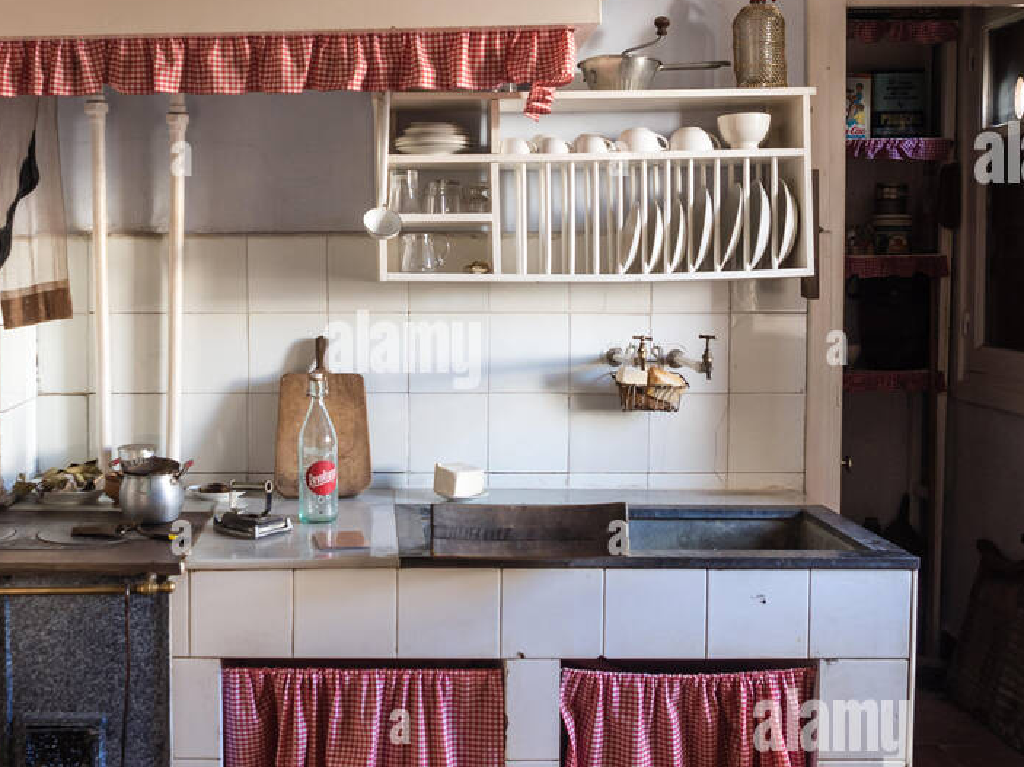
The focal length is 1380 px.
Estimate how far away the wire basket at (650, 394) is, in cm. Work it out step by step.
Opposite edges: (616, 386), (687, 388)
Physical span ≈ 18.3 cm
Apparent span = √((687 - 616)² + (388 - 386)²) = 71 px
Distance = focal length · physical span / apparent span = 1380 · 18.3 / 71 = 355.7 cm
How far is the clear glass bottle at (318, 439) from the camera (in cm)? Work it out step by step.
Opposite edges: (318, 372), (317, 523)
Physical span ≈ 36.0 cm
Apparent span = √((318 - 317)² + (523 - 372)²) = 151 px
Distance = focal length · physical span / apparent span = 1380 · 36.0 / 151 = 329.0 cm
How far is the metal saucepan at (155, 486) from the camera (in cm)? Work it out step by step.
Opposite edges: (119, 490), (185, 490)
Physical span ≈ 15.0 cm
Apparent span = 185 - 119 = 66 px
Distance = focal length · physical span / apparent span = 1380 · 15.0 / 66 = 313.6 cm
